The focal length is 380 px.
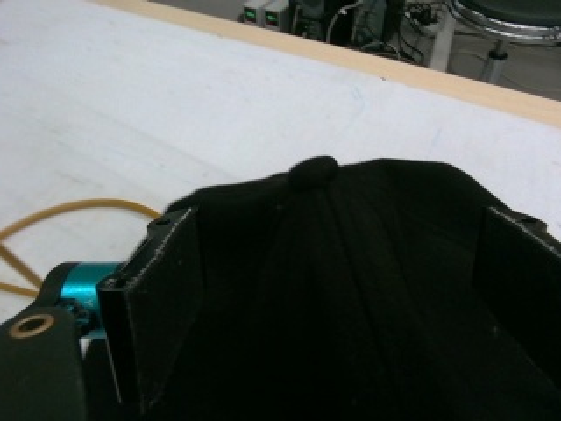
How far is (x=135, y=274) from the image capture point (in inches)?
2.76

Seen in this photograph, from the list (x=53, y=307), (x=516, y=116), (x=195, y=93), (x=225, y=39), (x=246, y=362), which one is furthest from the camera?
(x=225, y=39)

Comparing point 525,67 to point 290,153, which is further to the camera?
point 525,67

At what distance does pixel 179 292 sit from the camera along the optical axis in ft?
0.280

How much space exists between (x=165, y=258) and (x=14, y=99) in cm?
39.5

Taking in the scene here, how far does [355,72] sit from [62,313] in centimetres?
36.7

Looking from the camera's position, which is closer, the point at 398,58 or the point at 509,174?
the point at 509,174

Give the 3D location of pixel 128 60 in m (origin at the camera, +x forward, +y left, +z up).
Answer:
(0.416, 0.162, 0.161)

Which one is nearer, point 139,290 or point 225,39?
point 139,290

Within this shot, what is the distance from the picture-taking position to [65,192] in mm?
293

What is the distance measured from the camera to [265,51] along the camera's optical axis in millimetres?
414

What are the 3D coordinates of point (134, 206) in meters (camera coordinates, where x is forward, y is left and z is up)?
(0.276, 0.104, 0.003)

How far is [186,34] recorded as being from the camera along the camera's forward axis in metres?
0.450

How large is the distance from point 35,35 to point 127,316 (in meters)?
0.529

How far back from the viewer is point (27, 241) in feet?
0.869

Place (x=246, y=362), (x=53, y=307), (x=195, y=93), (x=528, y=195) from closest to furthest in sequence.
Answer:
(x=53, y=307) < (x=246, y=362) < (x=528, y=195) < (x=195, y=93)

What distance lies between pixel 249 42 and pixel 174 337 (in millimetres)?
412

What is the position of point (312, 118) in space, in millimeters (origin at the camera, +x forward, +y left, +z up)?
(335, -29, 81)

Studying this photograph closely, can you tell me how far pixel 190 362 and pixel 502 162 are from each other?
26.5 centimetres

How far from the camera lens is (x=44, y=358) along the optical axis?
0.055 metres

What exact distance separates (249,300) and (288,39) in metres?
0.350

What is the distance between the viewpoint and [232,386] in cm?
16.6

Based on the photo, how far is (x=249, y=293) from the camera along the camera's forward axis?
7.21 inches
